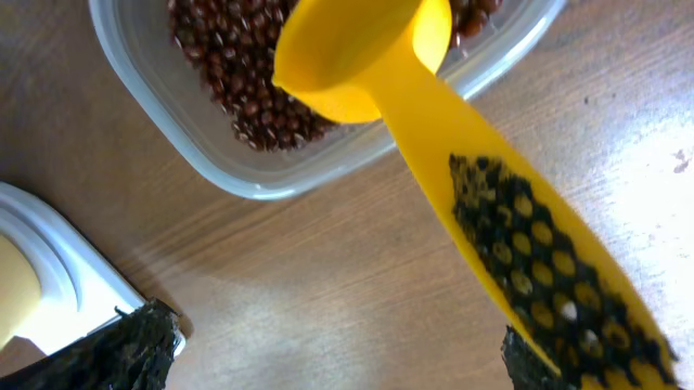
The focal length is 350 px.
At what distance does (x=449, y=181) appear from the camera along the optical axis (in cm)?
7.6

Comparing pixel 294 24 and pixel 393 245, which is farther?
pixel 393 245

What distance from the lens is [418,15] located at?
0.100 m

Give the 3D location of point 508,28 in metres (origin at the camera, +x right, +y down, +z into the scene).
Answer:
(0.052, -0.052, 0.110)

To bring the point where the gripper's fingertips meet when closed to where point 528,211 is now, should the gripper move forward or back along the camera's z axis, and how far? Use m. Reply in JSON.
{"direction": "back", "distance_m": 0.029}

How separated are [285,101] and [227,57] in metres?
0.033

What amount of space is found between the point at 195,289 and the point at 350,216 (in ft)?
0.517

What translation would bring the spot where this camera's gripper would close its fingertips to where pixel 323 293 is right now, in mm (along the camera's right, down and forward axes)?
(-15, 38, 166)

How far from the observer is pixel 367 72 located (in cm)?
10.1

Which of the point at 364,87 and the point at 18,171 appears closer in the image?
the point at 364,87

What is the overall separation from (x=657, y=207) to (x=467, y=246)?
0.590 feet

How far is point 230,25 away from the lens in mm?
154

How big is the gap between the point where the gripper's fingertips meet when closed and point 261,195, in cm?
7.4

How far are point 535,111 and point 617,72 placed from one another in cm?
3.7

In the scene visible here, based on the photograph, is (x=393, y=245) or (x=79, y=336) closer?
(x=393, y=245)

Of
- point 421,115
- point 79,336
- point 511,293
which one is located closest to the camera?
point 511,293

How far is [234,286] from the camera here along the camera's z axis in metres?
0.279

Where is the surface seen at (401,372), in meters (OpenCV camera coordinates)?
(0.045, 0.140, 0.275)

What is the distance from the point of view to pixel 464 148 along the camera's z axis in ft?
0.250

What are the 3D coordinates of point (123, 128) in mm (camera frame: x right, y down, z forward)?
(-153, -46, 241)

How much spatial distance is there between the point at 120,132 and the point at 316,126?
163 millimetres

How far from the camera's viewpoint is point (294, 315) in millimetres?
277

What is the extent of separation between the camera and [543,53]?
0.166 m

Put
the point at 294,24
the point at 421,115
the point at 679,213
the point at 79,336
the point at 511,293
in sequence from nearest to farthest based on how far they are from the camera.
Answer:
1. the point at 511,293
2. the point at 421,115
3. the point at 294,24
4. the point at 679,213
5. the point at 79,336

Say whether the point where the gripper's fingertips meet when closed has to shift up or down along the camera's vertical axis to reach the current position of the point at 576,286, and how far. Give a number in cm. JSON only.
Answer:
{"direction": "up", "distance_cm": 1.9}

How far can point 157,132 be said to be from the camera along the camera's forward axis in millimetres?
236

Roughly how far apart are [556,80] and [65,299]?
0.378 m
